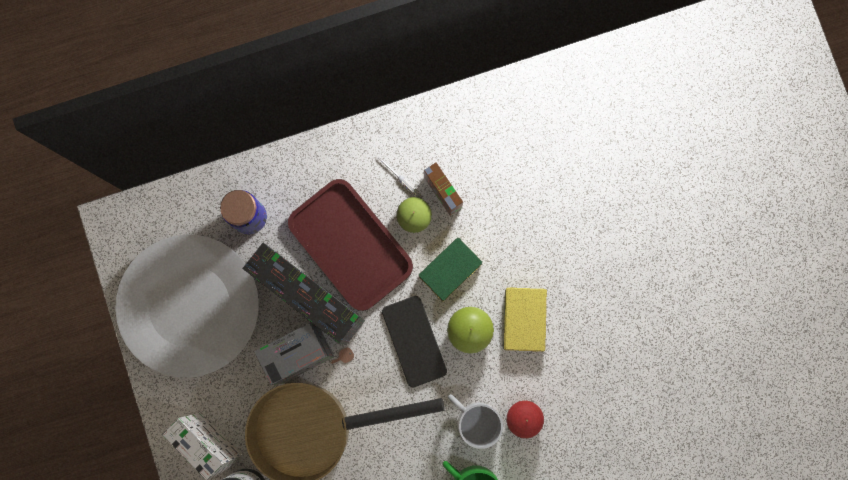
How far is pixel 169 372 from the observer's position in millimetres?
1932

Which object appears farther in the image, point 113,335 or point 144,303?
point 113,335

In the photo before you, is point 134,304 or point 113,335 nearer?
point 134,304

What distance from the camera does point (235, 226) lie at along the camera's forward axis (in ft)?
6.137

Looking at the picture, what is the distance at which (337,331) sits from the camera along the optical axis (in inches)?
70.36

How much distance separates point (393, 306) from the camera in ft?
6.425

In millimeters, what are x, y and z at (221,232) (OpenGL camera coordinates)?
(-362, 13, -1981)

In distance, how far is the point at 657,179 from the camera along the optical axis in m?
1.992

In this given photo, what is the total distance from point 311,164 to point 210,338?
0.357 meters

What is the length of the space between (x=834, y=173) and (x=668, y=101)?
1.062 feet

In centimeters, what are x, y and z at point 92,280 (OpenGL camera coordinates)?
(-84.1, -10.3, -281.3)

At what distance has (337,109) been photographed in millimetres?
2370

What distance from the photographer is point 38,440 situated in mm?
2769

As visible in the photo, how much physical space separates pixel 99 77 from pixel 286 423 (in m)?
1.333

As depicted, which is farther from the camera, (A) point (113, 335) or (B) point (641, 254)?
(A) point (113, 335)

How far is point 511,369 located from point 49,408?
1382 mm

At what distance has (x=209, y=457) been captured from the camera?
1.751m
